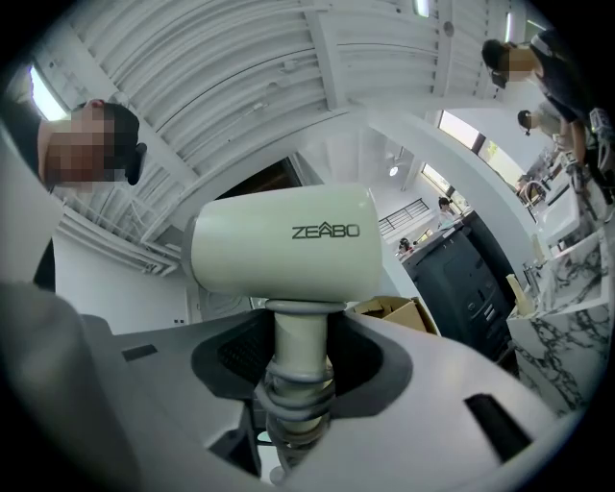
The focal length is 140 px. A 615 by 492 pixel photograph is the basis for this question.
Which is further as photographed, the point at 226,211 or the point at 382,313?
the point at 382,313

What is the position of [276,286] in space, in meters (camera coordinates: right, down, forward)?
(-0.014, 0.023, 0.069)

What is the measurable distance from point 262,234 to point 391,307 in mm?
890

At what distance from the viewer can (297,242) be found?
0.06 m

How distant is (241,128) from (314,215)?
1.67m

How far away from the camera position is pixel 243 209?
0.07m

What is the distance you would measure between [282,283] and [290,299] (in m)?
0.01

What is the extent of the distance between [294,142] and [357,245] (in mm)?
1554

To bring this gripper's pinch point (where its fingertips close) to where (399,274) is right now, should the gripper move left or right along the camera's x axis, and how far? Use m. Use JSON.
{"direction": "right", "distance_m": 0.496}

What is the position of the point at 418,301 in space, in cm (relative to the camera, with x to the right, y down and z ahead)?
(41.8, 22.3, 43.3)

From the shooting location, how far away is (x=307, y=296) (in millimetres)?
71

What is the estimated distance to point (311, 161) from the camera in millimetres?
1201

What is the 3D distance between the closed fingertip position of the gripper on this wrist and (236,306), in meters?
0.97

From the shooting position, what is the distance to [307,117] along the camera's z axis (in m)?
1.20

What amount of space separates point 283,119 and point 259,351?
5.808 ft

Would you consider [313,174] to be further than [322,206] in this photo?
Yes

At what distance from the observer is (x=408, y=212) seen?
6443 millimetres

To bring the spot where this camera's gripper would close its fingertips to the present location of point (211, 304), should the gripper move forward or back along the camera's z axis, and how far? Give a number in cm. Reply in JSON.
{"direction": "forward", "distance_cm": 81.3}

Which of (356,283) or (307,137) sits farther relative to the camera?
(307,137)

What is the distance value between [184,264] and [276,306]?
6.5 cm

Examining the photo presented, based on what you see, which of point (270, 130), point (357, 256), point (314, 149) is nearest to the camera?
point (357, 256)

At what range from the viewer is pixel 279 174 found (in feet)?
5.22

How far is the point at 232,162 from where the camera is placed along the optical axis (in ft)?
3.91

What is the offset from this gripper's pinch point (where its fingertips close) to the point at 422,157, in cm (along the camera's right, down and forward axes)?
(98.2, -75.4, 80.5)

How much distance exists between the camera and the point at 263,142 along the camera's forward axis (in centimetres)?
116.3

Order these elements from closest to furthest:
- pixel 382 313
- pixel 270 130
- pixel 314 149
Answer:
1. pixel 382 313
2. pixel 270 130
3. pixel 314 149

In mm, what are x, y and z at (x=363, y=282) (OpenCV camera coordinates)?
(28, 20, 65)
